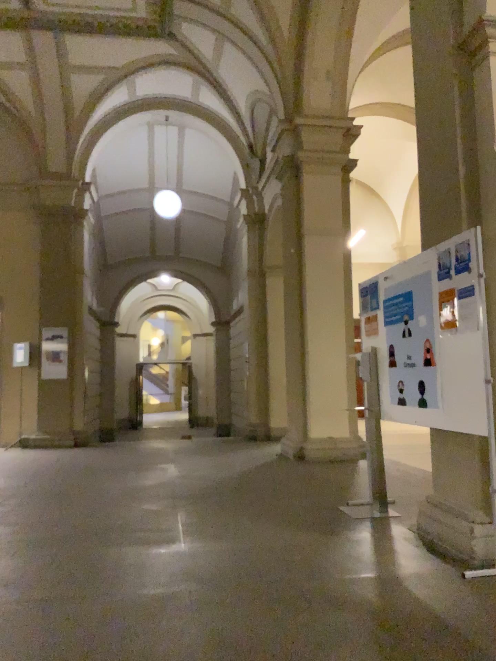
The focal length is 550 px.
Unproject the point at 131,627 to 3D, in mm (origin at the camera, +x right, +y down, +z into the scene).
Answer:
(-511, 1349, 2447)

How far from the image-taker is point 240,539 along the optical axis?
12.2ft

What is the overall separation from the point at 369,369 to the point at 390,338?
599 mm

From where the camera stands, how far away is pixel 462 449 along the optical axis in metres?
3.52

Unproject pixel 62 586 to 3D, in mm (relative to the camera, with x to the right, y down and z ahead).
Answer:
(-984, 1399, 2936)

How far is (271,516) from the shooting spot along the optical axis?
430cm

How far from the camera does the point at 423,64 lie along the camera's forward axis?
3951 millimetres

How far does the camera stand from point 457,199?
3.51 m

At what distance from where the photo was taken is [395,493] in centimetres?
491

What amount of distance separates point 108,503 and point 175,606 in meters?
2.31

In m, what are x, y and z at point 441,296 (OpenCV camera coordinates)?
(1.26, -0.17, 3.56)

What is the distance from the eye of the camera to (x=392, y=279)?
14.1 feet

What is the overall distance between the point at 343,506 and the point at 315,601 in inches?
78.8

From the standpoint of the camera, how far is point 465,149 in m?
3.52

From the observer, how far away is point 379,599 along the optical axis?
2.69 metres

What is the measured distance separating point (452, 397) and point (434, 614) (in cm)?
141

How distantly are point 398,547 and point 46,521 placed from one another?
2614mm
